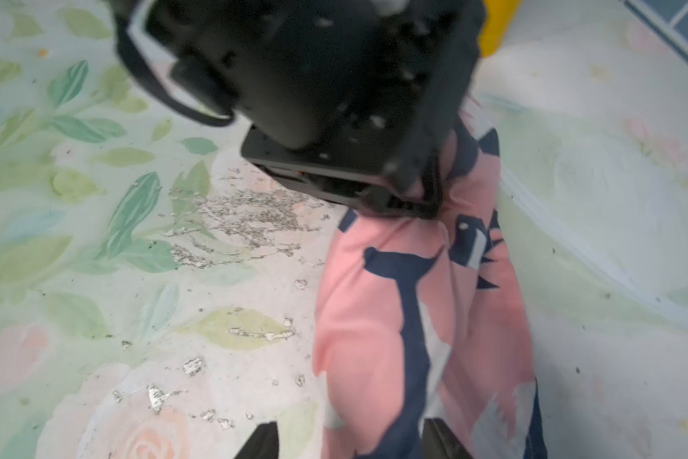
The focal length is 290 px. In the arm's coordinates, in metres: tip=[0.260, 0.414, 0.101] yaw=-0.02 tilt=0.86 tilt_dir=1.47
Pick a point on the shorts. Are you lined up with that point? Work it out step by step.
Shorts: at (372, 332)
Going straight down, the gripper lands at: (333, 420)
Error right in the image ≈ 0.015 m
Error up in the image ≈ 0.034 m
Image right, in the arm's axes = (cos(yaw), sin(yaw)) = (cos(-0.02), sin(-0.02)) = (1.000, -0.020)
Image up, in the arm's axes = (-sin(yaw), cos(yaw)) = (0.020, 1.000)
Move = error right × image right + error up × image up = 0.015 × (1.000, -0.020) + 0.034 × (0.020, 1.000) = (0.016, 0.034) m
New position = tip + move = (0.260, 0.414) + (0.016, 0.034) = (0.276, 0.448) m
Distance to move = √(0.016² + 0.034²) = 0.038 m
Lined up (within 0.02 m)? 0.038 ≥ 0.02, so no
